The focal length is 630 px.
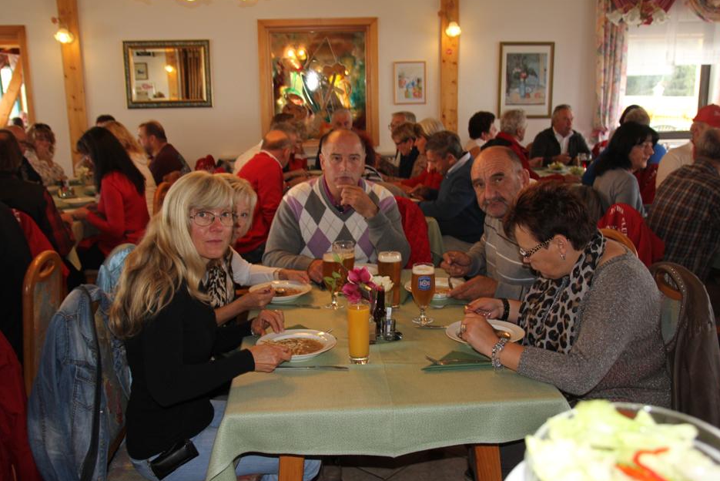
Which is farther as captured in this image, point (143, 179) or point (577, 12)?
point (577, 12)

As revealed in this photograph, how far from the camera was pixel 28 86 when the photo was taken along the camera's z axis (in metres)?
8.00

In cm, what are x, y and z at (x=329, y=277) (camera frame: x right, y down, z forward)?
(-10, 13, 221)

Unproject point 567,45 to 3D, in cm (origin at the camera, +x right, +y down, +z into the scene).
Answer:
(268, -252, 820)

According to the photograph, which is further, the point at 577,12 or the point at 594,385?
the point at 577,12

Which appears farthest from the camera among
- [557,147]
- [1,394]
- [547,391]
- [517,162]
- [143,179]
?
[557,147]

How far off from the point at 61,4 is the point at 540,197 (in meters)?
7.79

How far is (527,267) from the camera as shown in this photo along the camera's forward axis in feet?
7.69

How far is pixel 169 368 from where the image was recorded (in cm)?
161

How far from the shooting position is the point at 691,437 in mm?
679

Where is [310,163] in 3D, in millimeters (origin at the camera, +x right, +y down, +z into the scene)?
(-635, -996, 8138)

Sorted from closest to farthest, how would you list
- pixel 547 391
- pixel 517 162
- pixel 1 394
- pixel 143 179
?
pixel 547 391
pixel 1 394
pixel 517 162
pixel 143 179

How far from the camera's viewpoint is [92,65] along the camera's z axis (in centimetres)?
799

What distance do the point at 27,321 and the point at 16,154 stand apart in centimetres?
213

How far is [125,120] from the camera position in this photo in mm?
8082

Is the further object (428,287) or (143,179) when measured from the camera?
(143,179)

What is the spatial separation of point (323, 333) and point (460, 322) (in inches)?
16.6

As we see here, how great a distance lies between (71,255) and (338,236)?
223 cm

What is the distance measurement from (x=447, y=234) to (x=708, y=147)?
5.45ft

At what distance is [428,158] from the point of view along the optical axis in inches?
187

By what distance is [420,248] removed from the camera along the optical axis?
314cm

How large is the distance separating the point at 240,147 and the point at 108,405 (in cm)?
664

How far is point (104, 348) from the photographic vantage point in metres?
1.88
